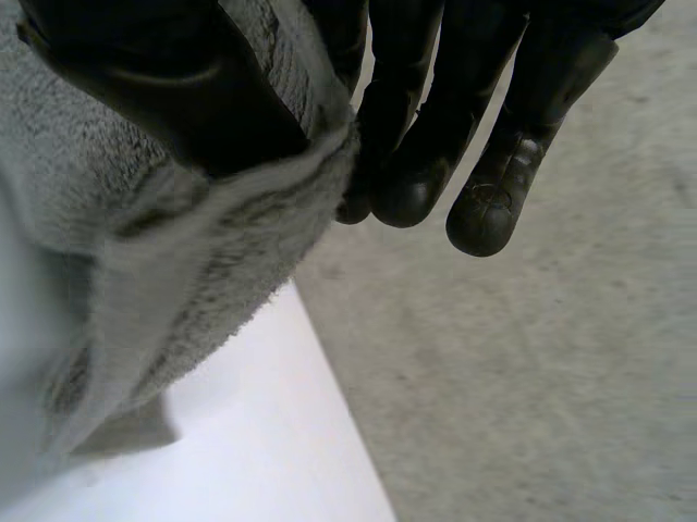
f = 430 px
[request] Identify the one closer to the camera: the spot at pixel (248, 382) or the spot at pixel (340, 323).
[reply] spot at pixel (248, 382)
[request] Looking at this photo, what's the depth of the spot at pixel (301, 275), in inches? No need to be exact. Just the number.
[reply] 29
[request] Can you measure the spot at pixel (643, 215) to the spot at pixel (340, 323), in inches? No need to be exact. Just the number.
[reply] 18
[request] how far is it the spot at pixel (565, 244) to the spot at pixel (248, 382)
[inches] No need to be exact. Just the number.
[reply] 18
